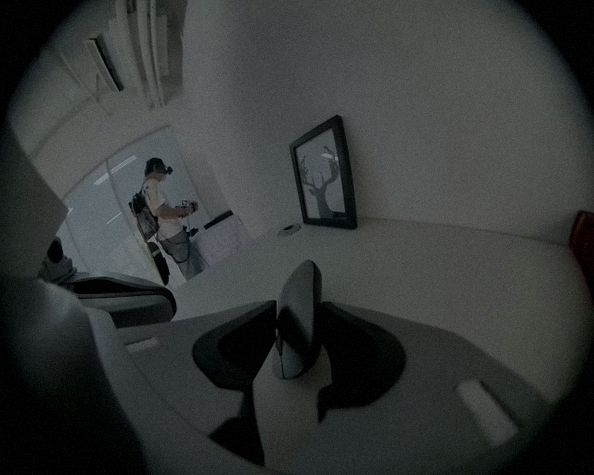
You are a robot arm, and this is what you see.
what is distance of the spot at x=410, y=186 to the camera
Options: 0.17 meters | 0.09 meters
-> 0.17 meters
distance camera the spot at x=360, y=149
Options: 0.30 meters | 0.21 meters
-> 0.21 meters
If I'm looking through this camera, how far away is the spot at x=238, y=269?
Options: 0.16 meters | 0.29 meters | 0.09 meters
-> 0.29 meters
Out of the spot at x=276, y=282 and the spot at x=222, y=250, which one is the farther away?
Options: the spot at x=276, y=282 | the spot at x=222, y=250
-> the spot at x=222, y=250
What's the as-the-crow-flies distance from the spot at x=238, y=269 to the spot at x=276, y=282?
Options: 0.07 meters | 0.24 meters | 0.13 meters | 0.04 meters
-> 0.13 meters
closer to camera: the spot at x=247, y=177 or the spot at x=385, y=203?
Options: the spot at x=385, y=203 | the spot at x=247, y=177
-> the spot at x=385, y=203
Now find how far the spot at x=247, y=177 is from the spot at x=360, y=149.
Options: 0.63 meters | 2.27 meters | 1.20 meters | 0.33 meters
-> 0.63 meters
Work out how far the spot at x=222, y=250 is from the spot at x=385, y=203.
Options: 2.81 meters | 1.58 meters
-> 1.58 meters
